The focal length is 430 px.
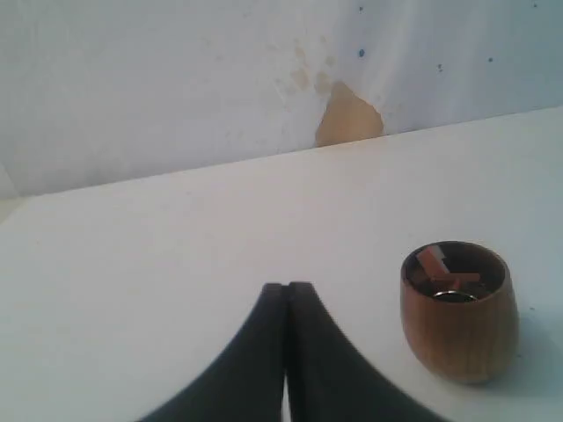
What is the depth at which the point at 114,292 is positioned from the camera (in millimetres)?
486

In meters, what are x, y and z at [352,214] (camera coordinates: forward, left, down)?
(0.525, -0.088, 0.027)

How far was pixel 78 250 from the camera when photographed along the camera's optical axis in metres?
0.597

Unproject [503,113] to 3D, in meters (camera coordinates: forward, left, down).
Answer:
(0.732, -0.375, -0.130)

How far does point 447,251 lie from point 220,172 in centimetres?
49.6

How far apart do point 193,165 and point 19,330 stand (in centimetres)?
41.0

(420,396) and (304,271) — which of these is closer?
(420,396)

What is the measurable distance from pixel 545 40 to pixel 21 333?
0.808 metres

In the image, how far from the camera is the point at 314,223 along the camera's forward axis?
0.523m

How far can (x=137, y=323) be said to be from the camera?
430mm

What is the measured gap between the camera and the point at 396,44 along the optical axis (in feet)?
2.259

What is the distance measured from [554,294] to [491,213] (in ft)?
0.427

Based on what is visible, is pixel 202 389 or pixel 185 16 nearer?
pixel 202 389

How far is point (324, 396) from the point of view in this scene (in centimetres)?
6.6

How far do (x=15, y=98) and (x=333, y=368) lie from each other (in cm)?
84.8

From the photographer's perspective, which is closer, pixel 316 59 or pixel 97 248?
pixel 97 248

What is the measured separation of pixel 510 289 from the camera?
0.884ft

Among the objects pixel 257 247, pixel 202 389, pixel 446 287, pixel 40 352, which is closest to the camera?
pixel 202 389

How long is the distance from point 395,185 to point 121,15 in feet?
1.620

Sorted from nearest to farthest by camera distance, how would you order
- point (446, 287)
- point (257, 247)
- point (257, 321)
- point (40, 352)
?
1. point (257, 321)
2. point (446, 287)
3. point (40, 352)
4. point (257, 247)

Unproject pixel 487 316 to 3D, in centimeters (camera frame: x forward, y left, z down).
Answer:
(25.9, -12.3, 7.4)

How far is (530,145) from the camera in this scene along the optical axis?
0.586 metres

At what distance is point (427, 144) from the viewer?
662 millimetres
